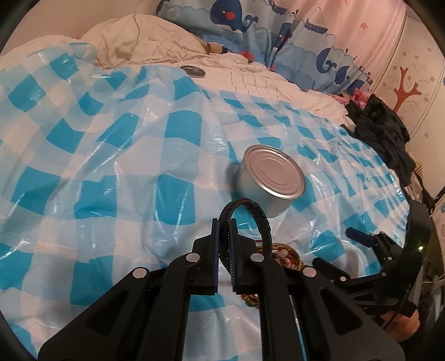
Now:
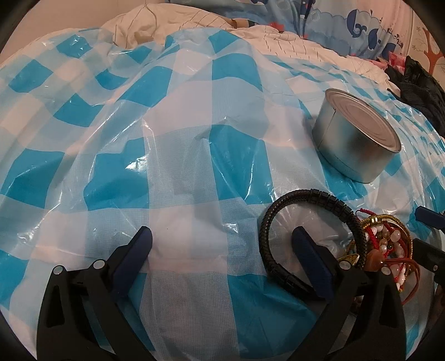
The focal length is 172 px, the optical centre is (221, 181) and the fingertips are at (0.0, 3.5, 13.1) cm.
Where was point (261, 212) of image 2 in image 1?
[184, 230]
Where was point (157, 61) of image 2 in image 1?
[129, 106]
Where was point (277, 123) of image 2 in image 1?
[205, 171]
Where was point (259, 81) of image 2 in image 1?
[199, 137]
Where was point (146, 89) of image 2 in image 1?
[118, 134]
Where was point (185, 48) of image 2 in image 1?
[152, 93]
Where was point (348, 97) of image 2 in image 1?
[269, 151]
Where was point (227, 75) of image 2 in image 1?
[174, 136]
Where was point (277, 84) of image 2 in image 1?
[215, 136]
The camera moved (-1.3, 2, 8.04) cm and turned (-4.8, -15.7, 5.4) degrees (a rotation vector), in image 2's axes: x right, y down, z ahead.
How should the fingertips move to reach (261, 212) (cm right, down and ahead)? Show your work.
In image 1: (184, 230)
Lens distortion: too large to triangulate
Depth ~ 11.3 cm
Right of the camera ~ 2.8 cm
Down from the camera ~ 2.1 cm
From the fingertips = (right, down, depth) - fingertips = (2.8, 2.1, 11.3) - (0.0, 3.5, 13.1) = (2.8, -1.4, -1.8) cm
Is that point where the fingertips would close? maybe
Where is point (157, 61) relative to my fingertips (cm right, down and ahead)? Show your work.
In image 1: (129, 106)
Lens distortion: too large to triangulate
Depth ~ 16.6 cm
Right of the camera ~ -8.0 cm
Down from the camera ~ -15.0 cm
From the fingertips = (right, down, depth) - fingertips = (-8.0, -15.0, 16.6) - (0.0, 3.5, 13.1) = (-8.0, -18.5, 3.5) cm
Is that point where the fingertips would close? no
